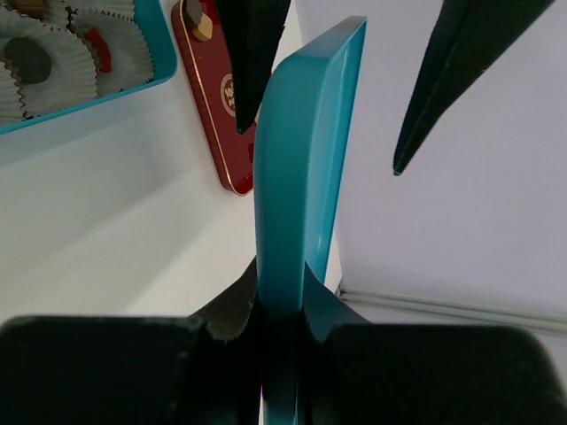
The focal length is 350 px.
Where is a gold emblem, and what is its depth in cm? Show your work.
Pixel: (225, 97)
Endpoints: (226, 75), (228, 113)
Size in the image = sqrt((228 - 226)^2 + (113 - 75)^2) = 38 px
Real size ≈ 4.8 cm
Distance = focal length * real size / size in the image = 350 * 4.8 / 38 = 44.2 cm
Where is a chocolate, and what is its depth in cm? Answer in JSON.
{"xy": [32, 62], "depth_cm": 23.5}
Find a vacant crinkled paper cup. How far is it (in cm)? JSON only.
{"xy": [69, 86], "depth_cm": 25.9}
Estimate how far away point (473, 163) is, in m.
0.65
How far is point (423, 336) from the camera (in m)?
0.03
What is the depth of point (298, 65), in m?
0.07
